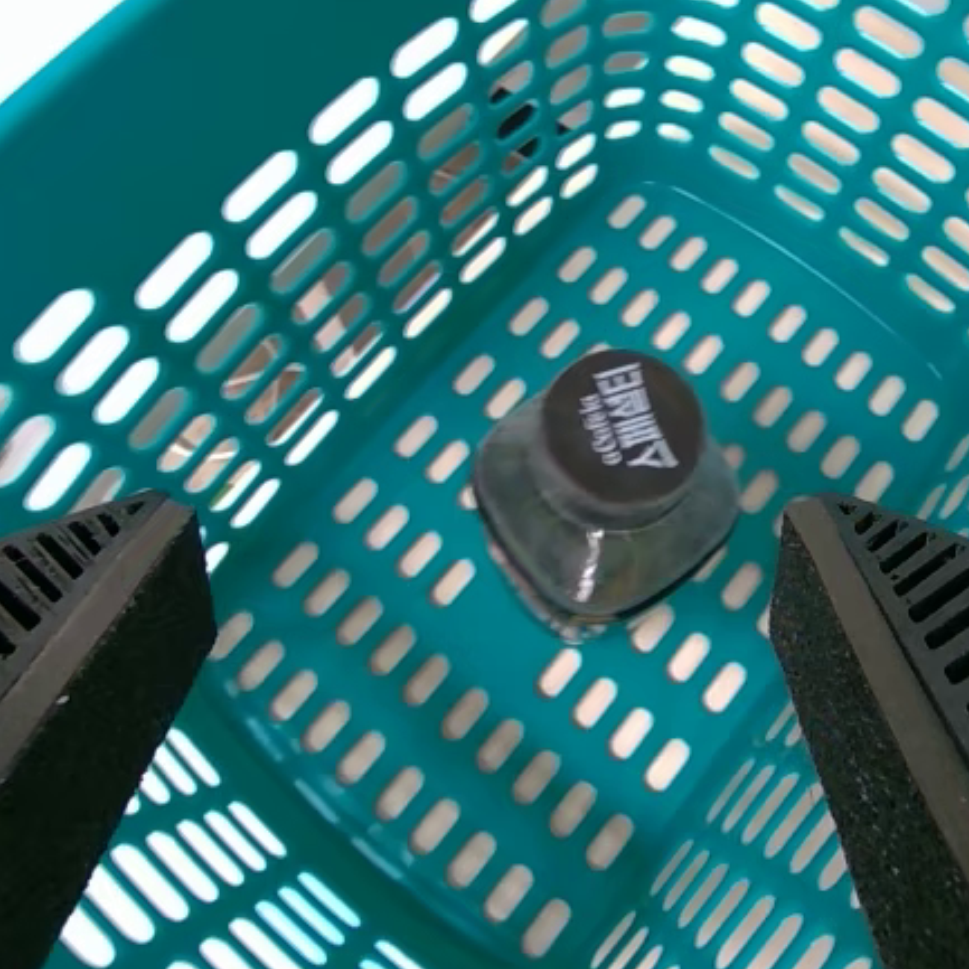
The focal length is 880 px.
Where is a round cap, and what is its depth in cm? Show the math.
Position in the image: (623, 419)
Edges: (554, 385), (692, 472)
Apparent size = √((692 − 554)² + (472 − 385)²) = 163 px
Real size ≈ 3.8 cm
Depth = focal length × real size ÷ apparent size = 880 × 3.8 ÷ 163 = 20.5 cm
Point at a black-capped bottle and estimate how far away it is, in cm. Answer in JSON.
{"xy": [607, 497], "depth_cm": 19.5}
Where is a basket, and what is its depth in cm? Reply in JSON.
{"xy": [916, 182], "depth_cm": 33.8}
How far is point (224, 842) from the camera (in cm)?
27.4
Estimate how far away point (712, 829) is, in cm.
29.1
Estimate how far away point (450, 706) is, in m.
0.340
